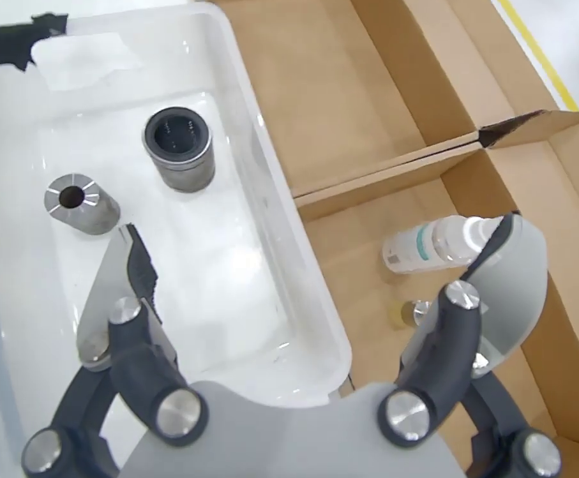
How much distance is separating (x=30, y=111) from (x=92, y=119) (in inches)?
2.01

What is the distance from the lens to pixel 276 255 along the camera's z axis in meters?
0.29

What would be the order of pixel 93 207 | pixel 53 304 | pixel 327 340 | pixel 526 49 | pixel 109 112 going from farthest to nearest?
pixel 526 49, pixel 109 112, pixel 53 304, pixel 93 207, pixel 327 340

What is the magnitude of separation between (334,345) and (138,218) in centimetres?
20.5

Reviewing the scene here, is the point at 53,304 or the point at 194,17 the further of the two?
the point at 53,304

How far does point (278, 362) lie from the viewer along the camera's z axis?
10.98 inches

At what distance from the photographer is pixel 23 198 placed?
269 millimetres

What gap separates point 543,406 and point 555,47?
1.98 meters

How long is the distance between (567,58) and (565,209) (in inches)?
72.03

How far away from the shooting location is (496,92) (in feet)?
1.27

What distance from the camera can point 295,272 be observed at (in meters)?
0.23

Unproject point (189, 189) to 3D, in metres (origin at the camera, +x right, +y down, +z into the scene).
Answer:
(-0.095, -0.046, 0.285)

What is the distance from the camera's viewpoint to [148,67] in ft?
0.84

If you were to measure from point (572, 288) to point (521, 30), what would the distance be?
1808 millimetres

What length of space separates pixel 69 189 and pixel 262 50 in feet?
0.81

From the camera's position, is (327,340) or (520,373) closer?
(327,340)

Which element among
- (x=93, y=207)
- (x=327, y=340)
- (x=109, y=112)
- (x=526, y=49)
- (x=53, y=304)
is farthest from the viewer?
(x=526, y=49)

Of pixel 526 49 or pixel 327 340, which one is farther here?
pixel 526 49

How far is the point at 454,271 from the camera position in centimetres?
32.3

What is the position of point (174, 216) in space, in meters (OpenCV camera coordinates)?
(-0.109, -0.022, 0.289)

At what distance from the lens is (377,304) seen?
30.3cm

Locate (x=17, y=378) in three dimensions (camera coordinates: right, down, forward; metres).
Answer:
(-0.210, 0.107, 0.245)

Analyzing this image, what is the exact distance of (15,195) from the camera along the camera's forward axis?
0.877 ft
